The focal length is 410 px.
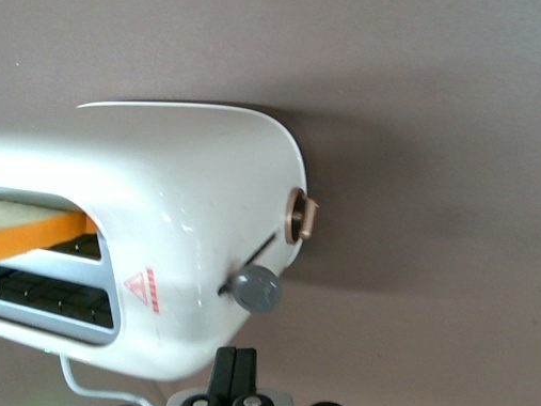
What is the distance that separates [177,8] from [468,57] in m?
0.210

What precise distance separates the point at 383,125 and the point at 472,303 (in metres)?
0.149

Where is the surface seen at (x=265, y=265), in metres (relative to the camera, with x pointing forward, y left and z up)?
(0.248, 0.003, -0.038)

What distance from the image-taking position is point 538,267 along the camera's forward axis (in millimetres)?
280

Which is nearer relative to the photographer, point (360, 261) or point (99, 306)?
point (99, 306)

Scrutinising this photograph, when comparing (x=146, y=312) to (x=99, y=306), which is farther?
(x=99, y=306)

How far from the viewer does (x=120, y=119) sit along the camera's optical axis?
0.269 meters

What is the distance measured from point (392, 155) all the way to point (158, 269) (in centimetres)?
18.5

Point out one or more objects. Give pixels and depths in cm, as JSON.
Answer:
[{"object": "brass-coloured dial", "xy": [301, 219], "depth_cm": 28.3}, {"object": "toaster button", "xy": [258, 287], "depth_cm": 19.6}, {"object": "cream-white toaster", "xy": [188, 232], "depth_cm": 18.4}]

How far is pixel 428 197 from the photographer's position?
0.959 ft

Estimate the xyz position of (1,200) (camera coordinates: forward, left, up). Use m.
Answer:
(0.218, 0.145, 0.001)

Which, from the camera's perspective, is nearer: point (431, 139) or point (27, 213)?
point (27, 213)

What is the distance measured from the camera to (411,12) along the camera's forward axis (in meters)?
0.263

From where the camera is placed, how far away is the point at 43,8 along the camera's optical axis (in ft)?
1.174

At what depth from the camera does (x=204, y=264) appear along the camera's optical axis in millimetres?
187

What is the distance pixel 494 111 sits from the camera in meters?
0.262

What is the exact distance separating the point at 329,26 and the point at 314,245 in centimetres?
16.3

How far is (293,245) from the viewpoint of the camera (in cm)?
30.1
